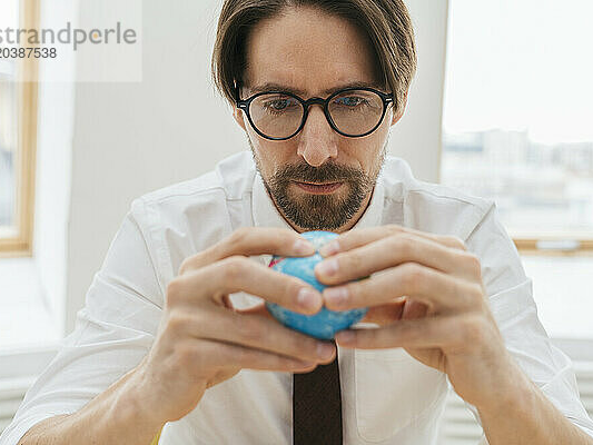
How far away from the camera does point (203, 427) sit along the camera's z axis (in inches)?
67.5

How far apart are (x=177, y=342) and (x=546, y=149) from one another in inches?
102

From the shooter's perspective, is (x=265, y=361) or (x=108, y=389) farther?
(x=108, y=389)

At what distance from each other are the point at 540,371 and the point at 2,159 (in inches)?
90.8

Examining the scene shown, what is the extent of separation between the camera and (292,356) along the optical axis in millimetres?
1012

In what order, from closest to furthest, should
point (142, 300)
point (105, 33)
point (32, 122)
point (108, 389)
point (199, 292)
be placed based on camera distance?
point (199, 292), point (108, 389), point (142, 300), point (105, 33), point (32, 122)

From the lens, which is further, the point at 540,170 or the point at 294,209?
the point at 540,170

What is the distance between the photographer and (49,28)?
2701 mm

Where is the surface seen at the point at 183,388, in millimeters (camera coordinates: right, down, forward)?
(-160, 234, 1076)

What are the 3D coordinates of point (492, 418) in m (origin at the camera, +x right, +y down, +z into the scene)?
(0.30, 0.30, 1.15)

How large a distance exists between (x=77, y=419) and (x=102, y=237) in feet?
4.39

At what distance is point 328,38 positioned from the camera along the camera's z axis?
150 centimetres

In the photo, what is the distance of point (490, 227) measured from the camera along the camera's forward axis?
174 centimetres

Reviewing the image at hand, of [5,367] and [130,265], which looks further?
[5,367]

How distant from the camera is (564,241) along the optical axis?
10.6 ft

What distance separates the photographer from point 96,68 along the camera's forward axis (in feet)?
8.07

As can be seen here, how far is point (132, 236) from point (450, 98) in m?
1.93

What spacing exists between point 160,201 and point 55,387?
1.56 ft

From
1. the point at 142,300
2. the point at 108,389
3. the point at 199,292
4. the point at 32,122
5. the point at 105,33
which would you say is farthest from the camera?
the point at 32,122

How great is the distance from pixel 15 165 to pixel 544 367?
2262 mm

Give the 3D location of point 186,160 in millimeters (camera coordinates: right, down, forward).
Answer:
(-372, -209, 2580)

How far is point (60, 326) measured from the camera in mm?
2597

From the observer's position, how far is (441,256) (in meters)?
1.00
